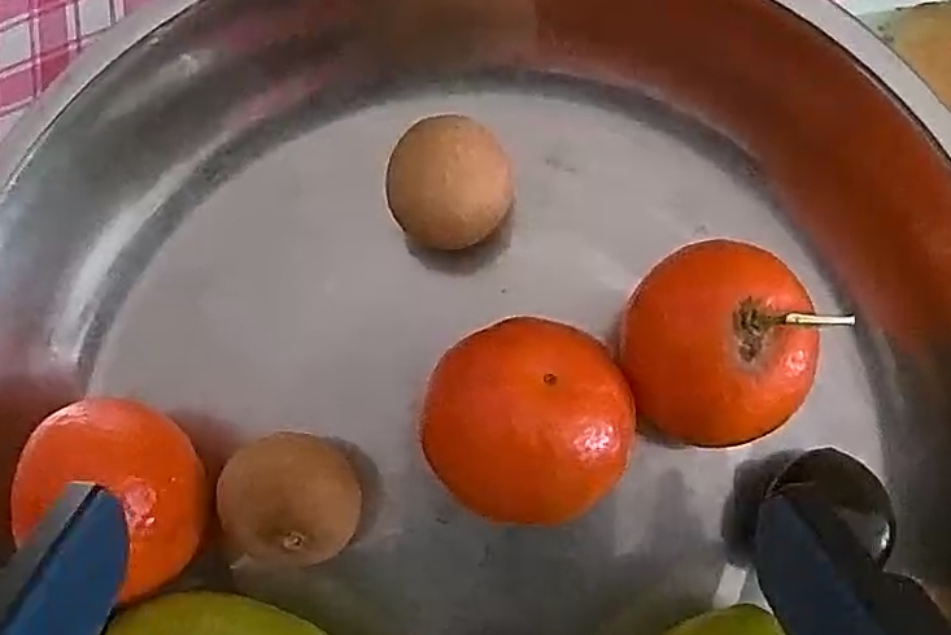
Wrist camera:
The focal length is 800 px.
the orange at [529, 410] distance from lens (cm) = 12.9
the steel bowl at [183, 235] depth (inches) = 6.8
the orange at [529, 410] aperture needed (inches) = 1.4
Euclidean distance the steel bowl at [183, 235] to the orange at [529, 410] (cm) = 8.9
